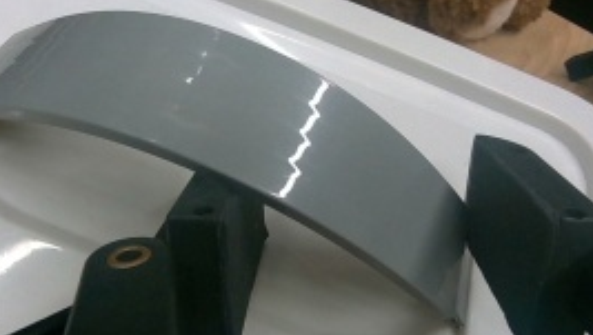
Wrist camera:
(1) Which one is more distant from the lens: the lid located at column 18, row 225 or the grey handle located at column 218, row 114?
Solution: The lid
(2) Looking at this photo, what's the depth of the spot at column 181, row 67?
Solution: 82 millimeters
(3) depth from camera for the spot at column 443, row 34
Solution: 357 millimeters
(4) How far back from the lens is the spot at column 234, row 21?
Solution: 179 millimeters
(5) Estimate the camera's range to the spot at column 525, row 320.
Solution: 80 millimeters
(6) What is the distance between the camera and the spot at column 534, row 72?
Solution: 447 millimeters
